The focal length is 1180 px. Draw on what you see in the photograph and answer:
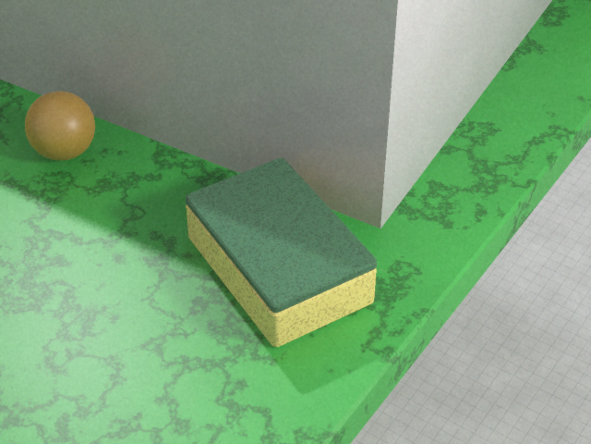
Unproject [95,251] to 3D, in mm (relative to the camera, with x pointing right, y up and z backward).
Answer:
(-116, -17, -681)

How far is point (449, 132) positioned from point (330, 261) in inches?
6.58

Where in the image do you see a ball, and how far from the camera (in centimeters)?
(59,126), 70.9 centimeters

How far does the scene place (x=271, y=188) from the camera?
0.670 m

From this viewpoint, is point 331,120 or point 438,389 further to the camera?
point 438,389

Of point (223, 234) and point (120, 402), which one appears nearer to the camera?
point (120, 402)

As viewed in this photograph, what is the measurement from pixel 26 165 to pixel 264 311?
0.209 meters

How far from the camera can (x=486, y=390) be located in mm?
1540

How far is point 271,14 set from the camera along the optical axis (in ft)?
2.086

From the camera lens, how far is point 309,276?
62.1 cm

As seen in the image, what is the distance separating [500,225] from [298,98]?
0.472 feet

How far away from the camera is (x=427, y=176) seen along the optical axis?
2.394ft

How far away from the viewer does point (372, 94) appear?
0.634 m

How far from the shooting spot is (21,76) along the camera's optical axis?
785mm

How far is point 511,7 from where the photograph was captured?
77.8cm

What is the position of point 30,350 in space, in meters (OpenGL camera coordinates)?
(-0.141, -0.068, -0.628)

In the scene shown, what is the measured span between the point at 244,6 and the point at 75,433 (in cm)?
24.4

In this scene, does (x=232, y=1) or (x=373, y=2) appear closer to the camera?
(x=373, y=2)
